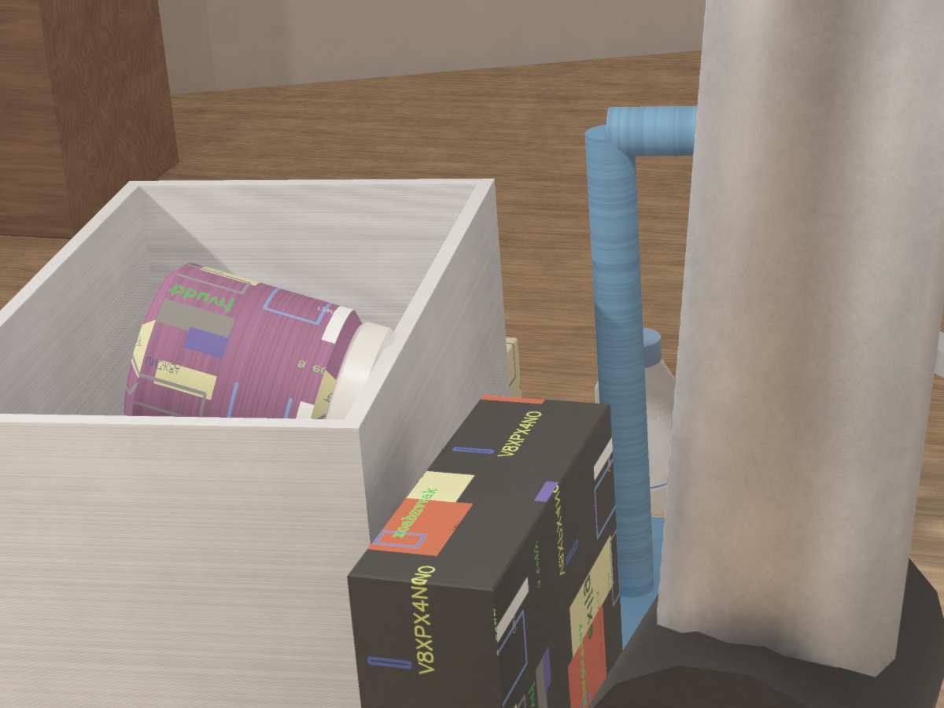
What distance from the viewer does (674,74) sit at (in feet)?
14.06

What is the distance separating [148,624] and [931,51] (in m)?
0.46

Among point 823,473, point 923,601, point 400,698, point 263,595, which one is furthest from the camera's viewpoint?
point 263,595

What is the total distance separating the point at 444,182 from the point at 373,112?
3.10 metres

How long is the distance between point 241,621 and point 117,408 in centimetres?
25.7

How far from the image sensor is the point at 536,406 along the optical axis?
92.0cm

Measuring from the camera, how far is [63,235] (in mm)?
3648

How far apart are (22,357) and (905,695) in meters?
0.48

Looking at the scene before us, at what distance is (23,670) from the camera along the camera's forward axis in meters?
0.94

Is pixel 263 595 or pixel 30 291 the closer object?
pixel 263 595

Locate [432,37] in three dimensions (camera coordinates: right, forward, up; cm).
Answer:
(-8.0, 439.0, 63.9)

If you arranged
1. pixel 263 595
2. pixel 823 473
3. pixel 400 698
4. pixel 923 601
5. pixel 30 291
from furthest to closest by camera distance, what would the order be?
pixel 30 291 → pixel 263 595 → pixel 400 698 → pixel 923 601 → pixel 823 473

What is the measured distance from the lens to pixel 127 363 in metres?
1.15

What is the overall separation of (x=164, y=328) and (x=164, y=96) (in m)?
3.06

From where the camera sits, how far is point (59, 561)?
0.91m

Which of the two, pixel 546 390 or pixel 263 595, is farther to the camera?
pixel 546 390

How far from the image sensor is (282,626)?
2.973 ft

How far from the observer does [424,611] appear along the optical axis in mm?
793

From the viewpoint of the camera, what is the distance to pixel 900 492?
66.0cm

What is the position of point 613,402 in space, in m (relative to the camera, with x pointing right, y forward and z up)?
(0.071, 1.094, -0.024)

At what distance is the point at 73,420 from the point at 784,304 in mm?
368

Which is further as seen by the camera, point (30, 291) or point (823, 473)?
point (30, 291)

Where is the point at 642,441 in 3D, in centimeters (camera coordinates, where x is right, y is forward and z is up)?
(8.7, 110.6, -4.5)
